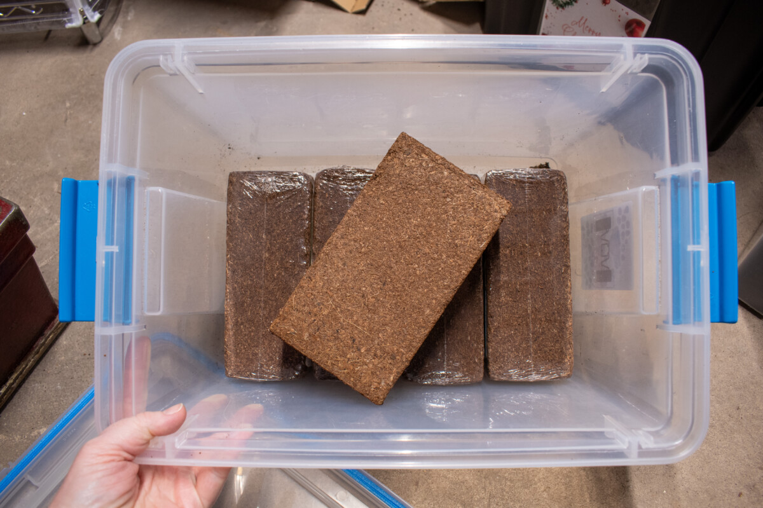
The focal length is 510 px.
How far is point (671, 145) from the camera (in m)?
0.37
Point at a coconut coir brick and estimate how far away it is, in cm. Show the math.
Pixel: (391, 267)
Endpoints: (325, 366), (455, 167)
Size in pixels = sqrt((455 - 325)^2 + (366 - 167)^2) = 238 px
Physical size ≈ 17.7 cm
Depth = focal length * physical size / size in pixels = 510 * 17.7 / 238 = 37.9 cm
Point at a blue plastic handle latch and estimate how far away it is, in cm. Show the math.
Pixel: (77, 250)
Endpoints: (76, 320), (79, 180)
Size in pixels = sqrt((79 - 76)^2 + (320 - 180)^2) = 140 px
Physical size ≈ 9.8 cm
Depth = focal length * physical size / size in pixels = 510 * 9.8 / 140 = 35.7 cm
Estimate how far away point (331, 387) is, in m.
0.43
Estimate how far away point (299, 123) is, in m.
0.44
